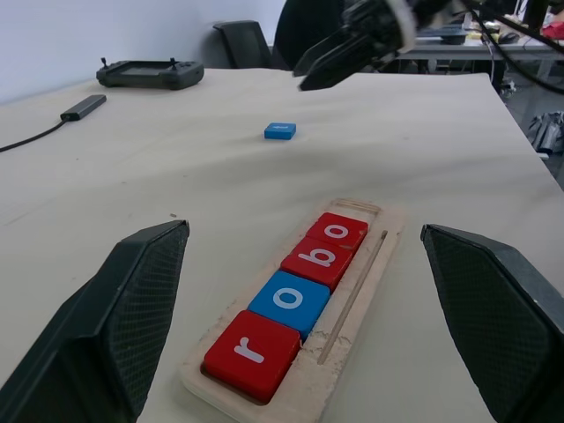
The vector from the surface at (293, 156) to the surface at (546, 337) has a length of 0.285m.
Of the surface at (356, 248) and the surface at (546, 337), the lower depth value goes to the surface at (546, 337).
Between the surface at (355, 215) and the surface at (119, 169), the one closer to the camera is the surface at (355, 215).
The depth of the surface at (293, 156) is 0.330m.
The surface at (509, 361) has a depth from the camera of 0.065m.
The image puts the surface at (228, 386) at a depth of 0.127m.
